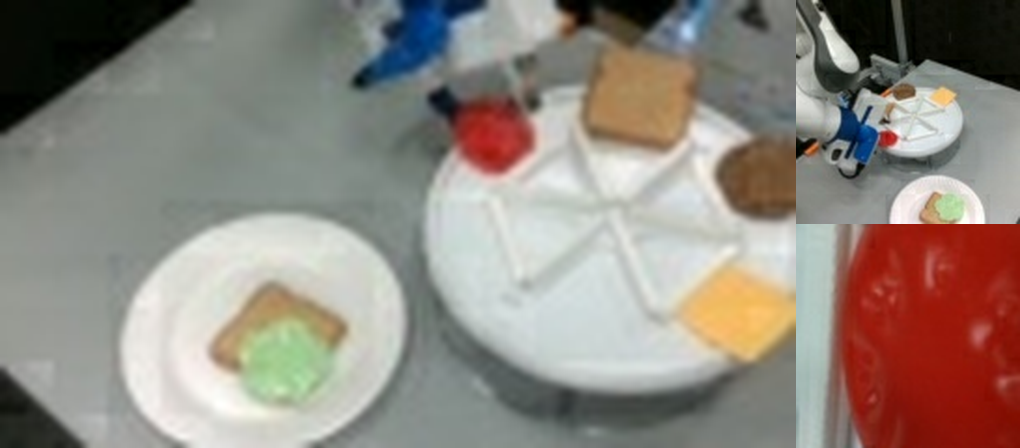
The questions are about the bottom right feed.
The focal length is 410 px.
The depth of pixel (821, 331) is 0.092 m.
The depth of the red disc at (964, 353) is 0.058 m.
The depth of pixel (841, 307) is 0.090 m.
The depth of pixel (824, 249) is 0.088 m.
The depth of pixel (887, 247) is 0.072 m.
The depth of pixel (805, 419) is 0.101 m.
